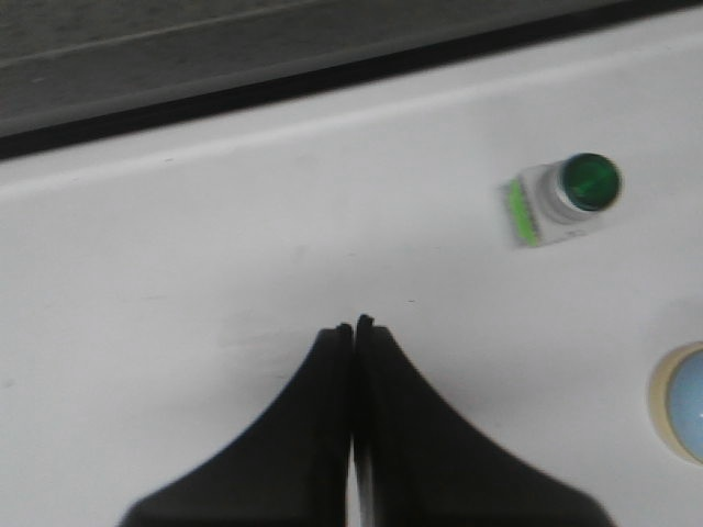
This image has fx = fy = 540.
Compute the depth of the spot at (590,233) in camera coordinates.
Answer: 0.305 metres
Which is farther out, the spot at (357,303) or the spot at (372,488)?
Answer: the spot at (357,303)
Looking at this photo, what's the depth of the spot at (177,184)?
Answer: 0.296 metres
Say the depth of the spot at (87,189).
Answer: 0.293 metres
What distance is the spot at (426,148) from the camera at?
Answer: 0.309 metres
distance from camera to the spot at (550,371)?
Answer: 0.290 metres
